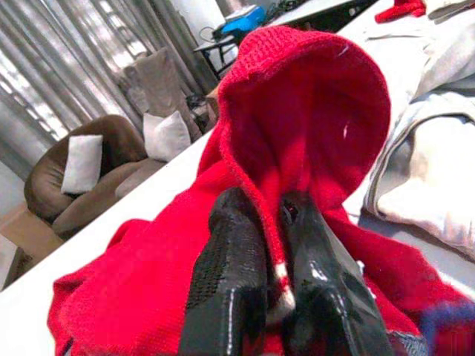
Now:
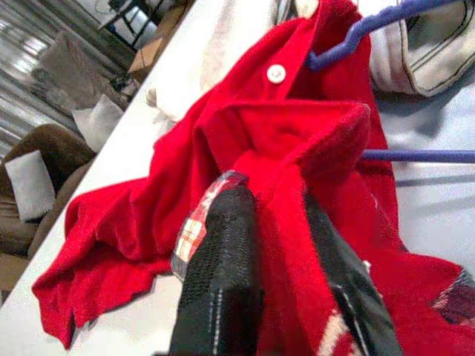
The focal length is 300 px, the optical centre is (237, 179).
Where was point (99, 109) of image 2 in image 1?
[168, 122]
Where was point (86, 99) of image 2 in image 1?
[160, 107]
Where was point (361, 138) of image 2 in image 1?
on the gripper
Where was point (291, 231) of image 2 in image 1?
on the gripper
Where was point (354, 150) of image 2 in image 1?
on the gripper
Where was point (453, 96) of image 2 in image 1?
out of view
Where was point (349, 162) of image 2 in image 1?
on the gripper
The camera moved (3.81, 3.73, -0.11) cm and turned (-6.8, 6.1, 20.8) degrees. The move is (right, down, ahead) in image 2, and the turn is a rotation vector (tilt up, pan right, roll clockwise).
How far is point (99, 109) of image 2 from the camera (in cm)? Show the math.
Match in image 1: (168, 122)
Lens distortion: small
Without the rotation = (168, 122) rotated by (6.8, -6.1, -20.8) degrees = (108, 119)
Shift in y = 119 - 109 = 10 px
Pixels from centre = 119 - 179 = -60 px
Depth = (focal length × move down - pixels from centre × move ahead) / shift = (300 × 3.73 - (-60) × (-0.11)) / 10 = (1119 - 6.6) / 10 = 1112.4 / 10 = 111.2 cm
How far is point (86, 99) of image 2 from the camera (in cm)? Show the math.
Match in image 1: (160, 107)
Lens distortion: small
Without the rotation = (160, 107) rotated by (6.8, -6.1, -20.8) degrees = (93, 106)
Shift in x = 93 - 86 = 7 px, too small to triangulate
Depth by eye ≈ 119.3 cm
